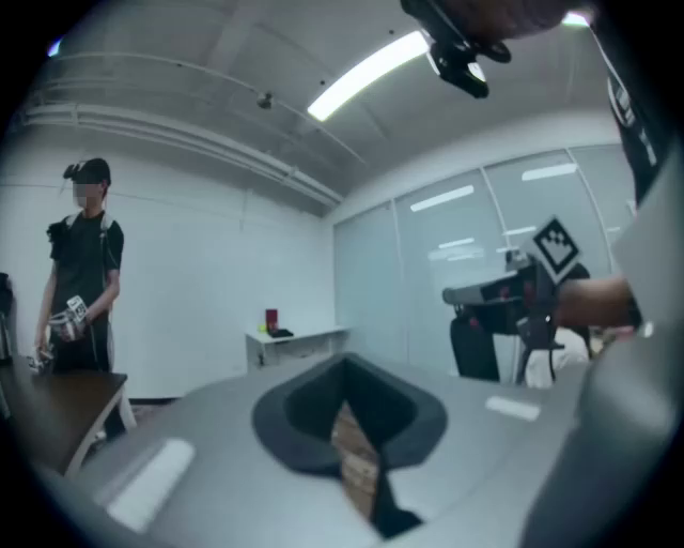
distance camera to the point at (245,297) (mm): 1741
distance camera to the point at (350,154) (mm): 2487
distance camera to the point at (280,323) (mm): 2014
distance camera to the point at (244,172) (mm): 1863
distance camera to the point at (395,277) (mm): 1810
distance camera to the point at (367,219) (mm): 2181
